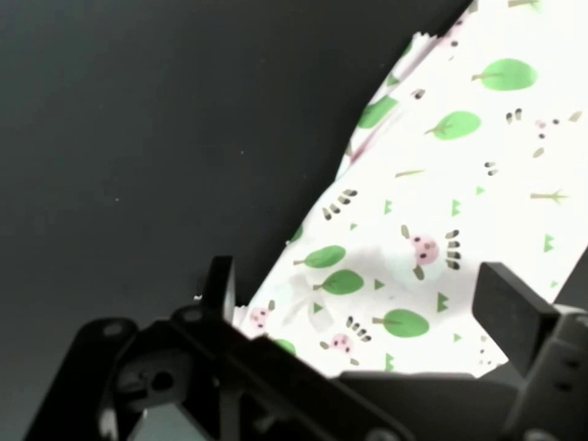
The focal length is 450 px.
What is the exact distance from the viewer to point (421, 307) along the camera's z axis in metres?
0.201

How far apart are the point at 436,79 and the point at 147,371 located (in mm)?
138

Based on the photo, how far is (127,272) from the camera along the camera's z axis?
22.8 centimetres

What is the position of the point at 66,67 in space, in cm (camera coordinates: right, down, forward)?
(-9.3, -6.3, 18.1)

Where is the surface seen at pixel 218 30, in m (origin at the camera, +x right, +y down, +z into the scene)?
(-0.029, -0.073, 0.171)

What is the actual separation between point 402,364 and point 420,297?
0.106 feet

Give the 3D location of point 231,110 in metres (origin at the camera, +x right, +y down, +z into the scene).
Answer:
(-0.026, -0.046, 0.185)

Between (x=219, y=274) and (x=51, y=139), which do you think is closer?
(x=219, y=274)

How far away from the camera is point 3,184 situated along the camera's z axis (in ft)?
0.682

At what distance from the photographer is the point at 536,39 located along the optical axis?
0.526ft

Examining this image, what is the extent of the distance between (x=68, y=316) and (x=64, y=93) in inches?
4.94

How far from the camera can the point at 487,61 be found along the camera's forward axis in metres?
0.165

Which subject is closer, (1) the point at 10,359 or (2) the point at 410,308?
(2) the point at 410,308

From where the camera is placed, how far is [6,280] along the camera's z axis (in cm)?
23.5

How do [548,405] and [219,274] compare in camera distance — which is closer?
[548,405]

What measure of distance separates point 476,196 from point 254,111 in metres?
0.098

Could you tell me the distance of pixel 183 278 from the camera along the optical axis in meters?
0.228

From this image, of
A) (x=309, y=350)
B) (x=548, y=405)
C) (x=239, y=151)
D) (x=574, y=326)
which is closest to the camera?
(x=548, y=405)

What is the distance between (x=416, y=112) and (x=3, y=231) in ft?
0.670

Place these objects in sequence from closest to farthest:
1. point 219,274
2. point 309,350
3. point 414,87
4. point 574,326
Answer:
point 574,326 < point 219,274 < point 414,87 < point 309,350

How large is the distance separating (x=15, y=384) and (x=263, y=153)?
0.737ft

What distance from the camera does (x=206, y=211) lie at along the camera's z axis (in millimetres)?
208

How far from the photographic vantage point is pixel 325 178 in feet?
0.648
